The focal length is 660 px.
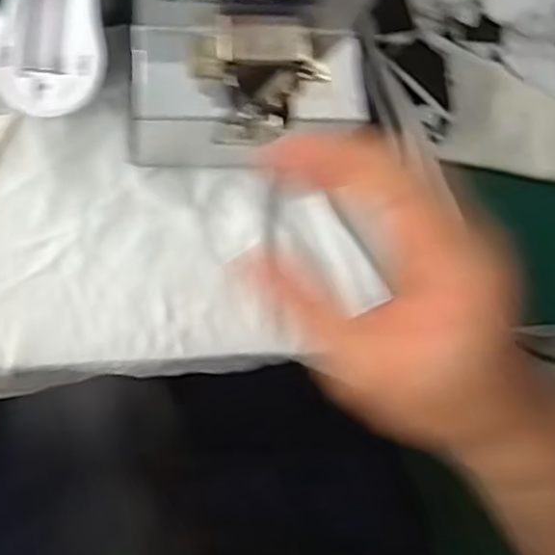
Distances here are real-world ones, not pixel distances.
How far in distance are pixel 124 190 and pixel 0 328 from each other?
0.110 metres

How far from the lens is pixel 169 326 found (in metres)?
0.398

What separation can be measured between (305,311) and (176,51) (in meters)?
0.166

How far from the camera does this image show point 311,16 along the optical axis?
0.341 m

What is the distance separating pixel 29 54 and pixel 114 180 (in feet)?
0.307

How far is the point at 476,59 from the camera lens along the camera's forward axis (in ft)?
1.471

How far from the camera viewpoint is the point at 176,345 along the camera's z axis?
1.303 feet

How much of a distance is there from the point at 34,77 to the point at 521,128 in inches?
12.15

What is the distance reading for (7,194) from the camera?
385 millimetres

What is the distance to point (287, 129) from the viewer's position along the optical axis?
14.00 inches

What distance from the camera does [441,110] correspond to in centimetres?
44.6

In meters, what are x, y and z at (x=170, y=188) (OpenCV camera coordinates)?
(-0.068, -0.056, 0.410)

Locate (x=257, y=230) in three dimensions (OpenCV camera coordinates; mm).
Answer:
(-14, -30, 416)

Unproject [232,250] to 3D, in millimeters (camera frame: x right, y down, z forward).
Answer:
(-29, -18, 410)

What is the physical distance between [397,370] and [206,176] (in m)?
0.203

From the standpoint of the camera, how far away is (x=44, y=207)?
0.390 meters

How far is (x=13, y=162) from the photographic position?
1.272 feet
